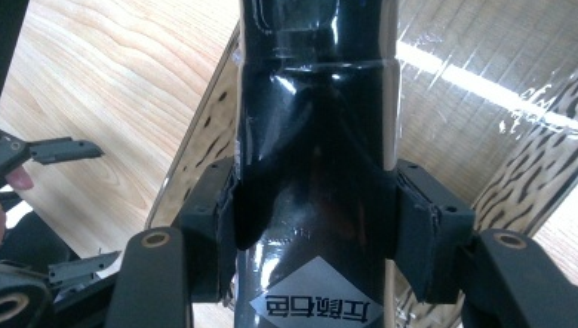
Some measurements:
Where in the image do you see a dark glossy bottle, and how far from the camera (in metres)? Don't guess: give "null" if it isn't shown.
(316, 134), 0.075 m
